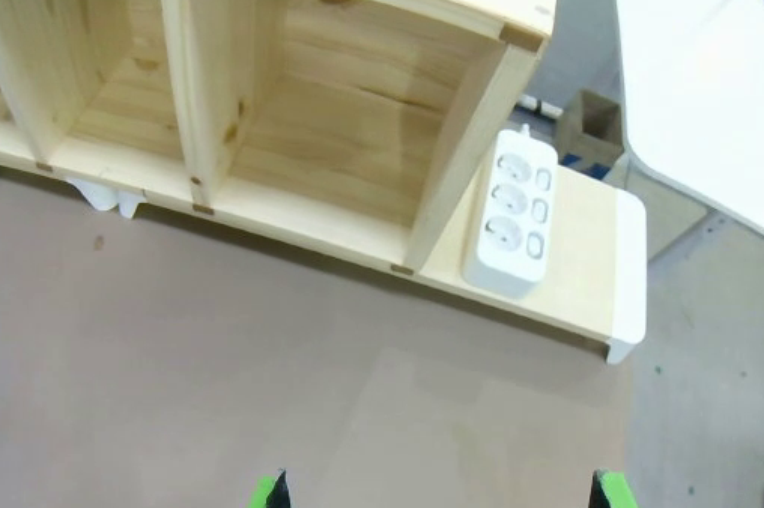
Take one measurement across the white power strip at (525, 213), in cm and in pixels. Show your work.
Actual span ≈ 7.0 cm
Endpoints: (482, 203), (551, 220)
Apparent span = √((551 − 482)² + (220 − 203)²) = 71 px
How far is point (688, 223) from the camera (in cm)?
203.5
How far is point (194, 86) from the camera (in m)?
0.317
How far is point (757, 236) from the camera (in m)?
2.168
